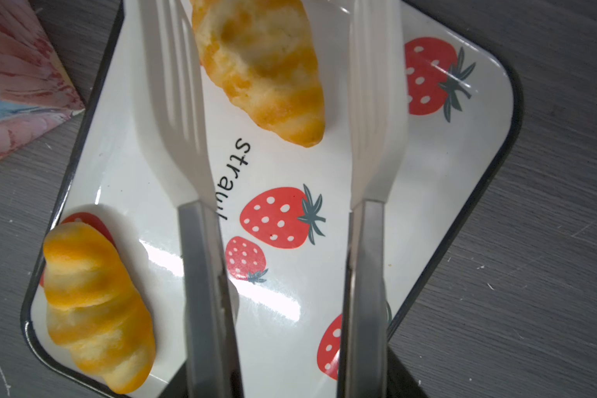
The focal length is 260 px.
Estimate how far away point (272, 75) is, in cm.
14.9
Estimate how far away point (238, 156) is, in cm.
19.4
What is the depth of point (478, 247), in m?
0.20
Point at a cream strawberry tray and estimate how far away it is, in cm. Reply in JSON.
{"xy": [277, 182], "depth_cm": 19.6}
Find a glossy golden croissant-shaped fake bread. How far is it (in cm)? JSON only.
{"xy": [98, 316], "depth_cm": 18.4}
